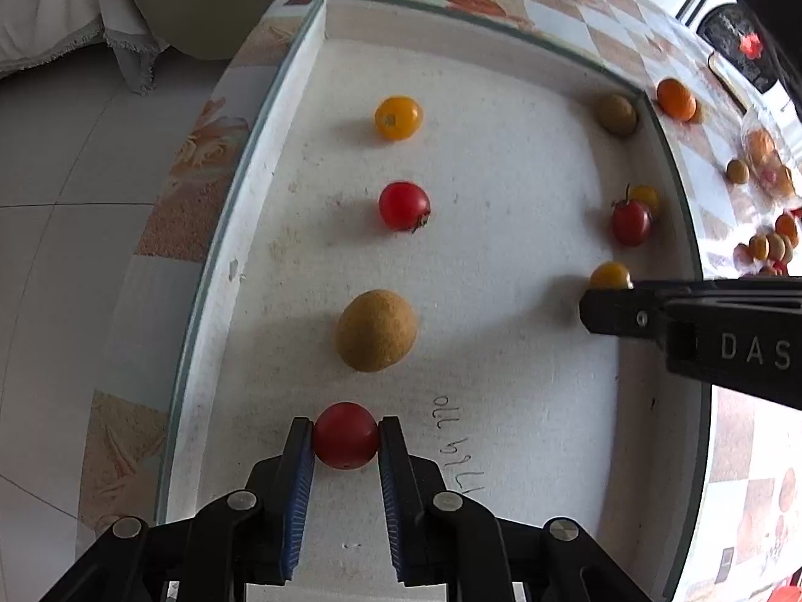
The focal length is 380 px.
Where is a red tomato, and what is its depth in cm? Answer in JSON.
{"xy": [345, 435], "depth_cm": 10.7}
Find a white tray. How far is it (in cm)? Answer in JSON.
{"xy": [467, 40], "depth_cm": 16.5}
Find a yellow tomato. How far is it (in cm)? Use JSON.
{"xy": [398, 118], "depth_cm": 14.6}
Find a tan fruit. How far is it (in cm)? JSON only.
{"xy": [376, 331], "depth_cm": 11.5}
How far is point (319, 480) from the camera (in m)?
0.127
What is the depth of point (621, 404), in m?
0.137
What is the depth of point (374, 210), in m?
0.151
